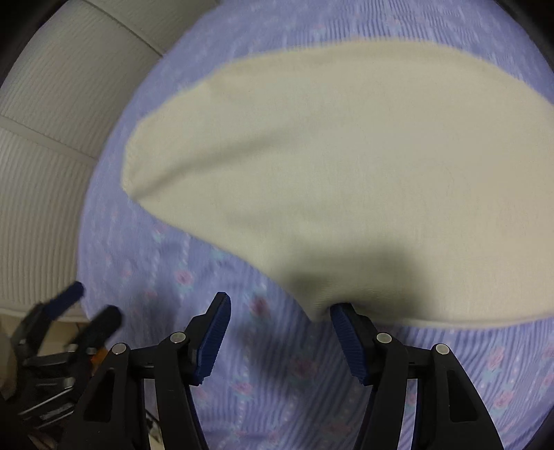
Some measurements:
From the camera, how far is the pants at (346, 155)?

Roughly 131 millimeters from the viewpoint.

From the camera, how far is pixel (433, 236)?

Roughly 100 millimeters from the viewpoint.

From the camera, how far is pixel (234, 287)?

Roughly 167 millimeters from the viewpoint.

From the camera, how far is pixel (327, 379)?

Roughly 125 millimeters from the viewpoint.

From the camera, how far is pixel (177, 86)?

Roughly 283 millimeters from the viewpoint.

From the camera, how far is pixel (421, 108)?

Roughly 113 millimeters from the viewpoint.

